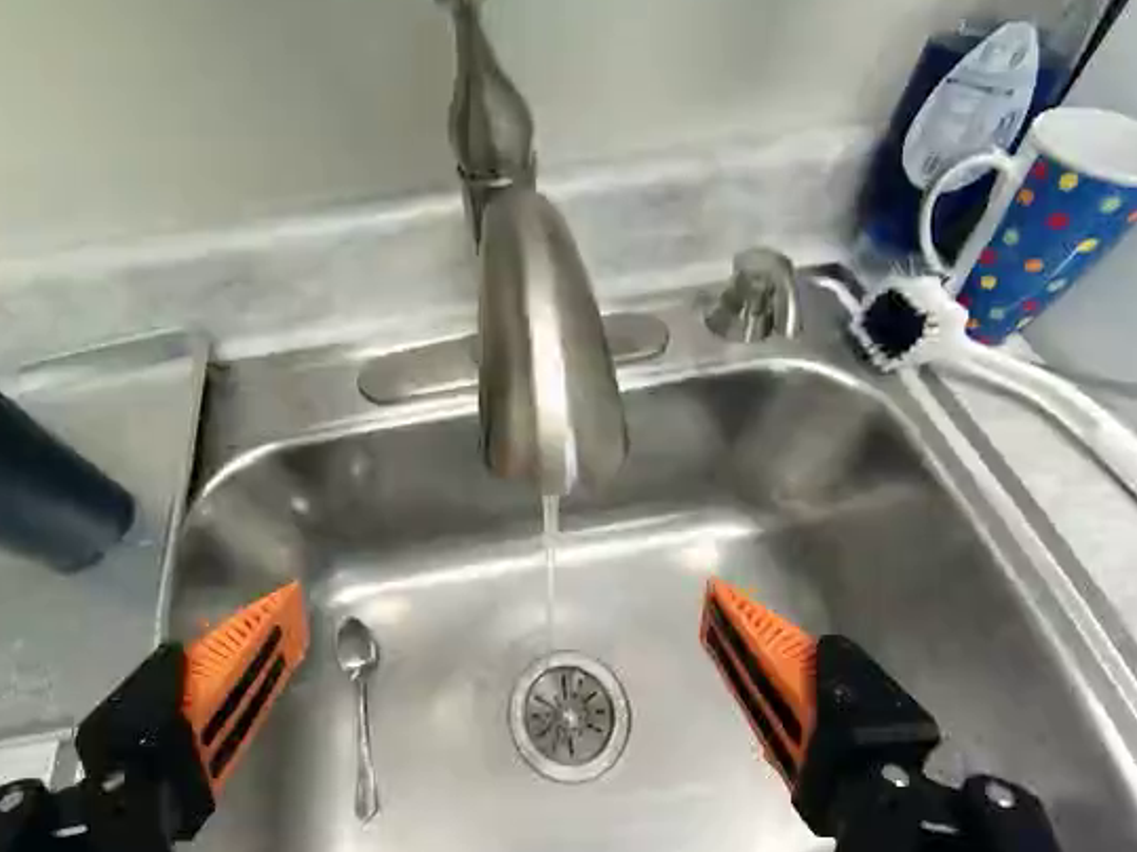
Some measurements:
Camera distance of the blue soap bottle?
30.7cm.
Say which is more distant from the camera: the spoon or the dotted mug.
The spoon.
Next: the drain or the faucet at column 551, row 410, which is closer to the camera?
The faucet.
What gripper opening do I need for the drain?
11.4cm.
